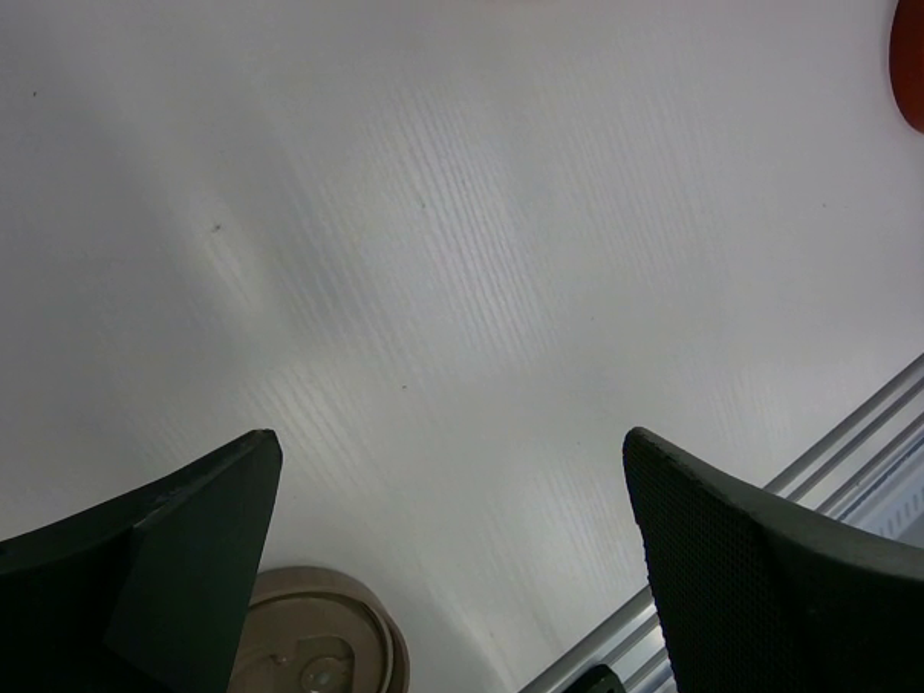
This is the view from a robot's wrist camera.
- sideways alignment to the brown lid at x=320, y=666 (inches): left 2.3
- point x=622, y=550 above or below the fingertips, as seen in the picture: below
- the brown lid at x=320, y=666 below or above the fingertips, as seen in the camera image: below
